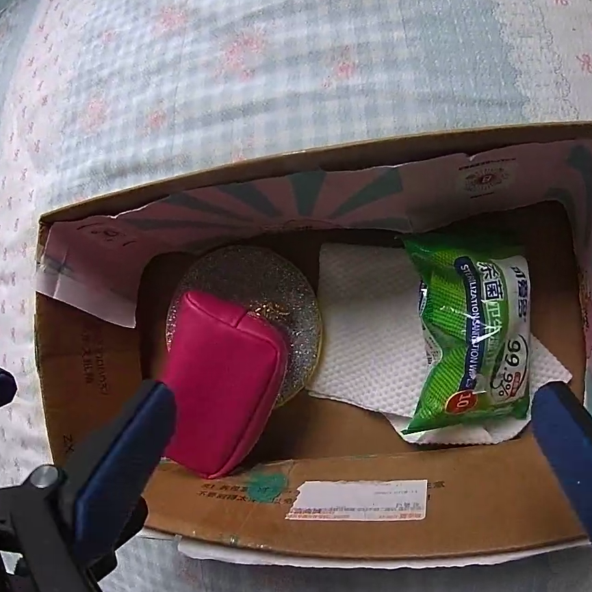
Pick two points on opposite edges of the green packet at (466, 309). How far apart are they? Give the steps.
Physical size ~ 9.3 cm
Endpoints: (466, 237), (466, 421)
Size in the image = 421 - 237 = 184 px
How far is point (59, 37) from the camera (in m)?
0.383
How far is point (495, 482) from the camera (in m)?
0.174
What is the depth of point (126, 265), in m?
0.267
